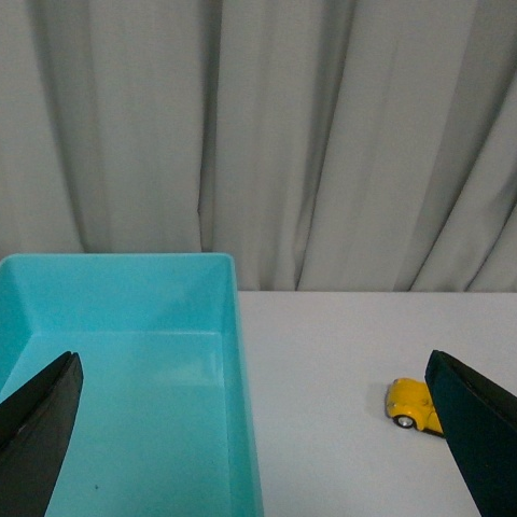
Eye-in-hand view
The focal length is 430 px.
1. Approach-axis distance from fingertips to the turquoise bin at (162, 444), please.
(A) 16.6 centimeters
(B) 7.5 centimeters
(A)
2. Should the arm shift up or down, in the image from its camera, to be aimed at the turquoise bin?
(A) up
(B) down
(B)
3. Sideways, where's the turquoise bin compared to the fingertips?
(A) 4.9 centimeters left
(B) 4.9 centimeters right
(A)
